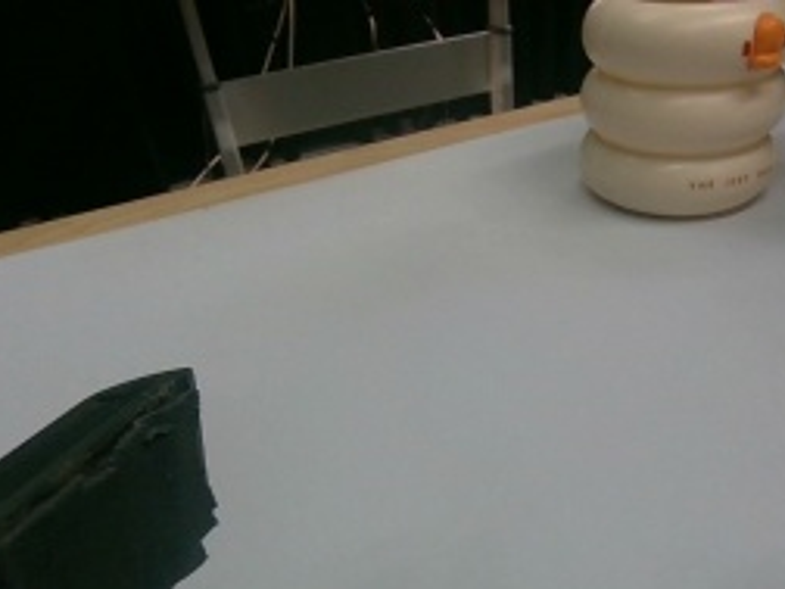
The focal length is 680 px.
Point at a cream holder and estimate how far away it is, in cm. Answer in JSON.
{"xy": [686, 91], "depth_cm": 30.7}
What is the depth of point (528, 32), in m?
2.050
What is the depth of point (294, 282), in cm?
32.2
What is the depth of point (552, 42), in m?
2.169
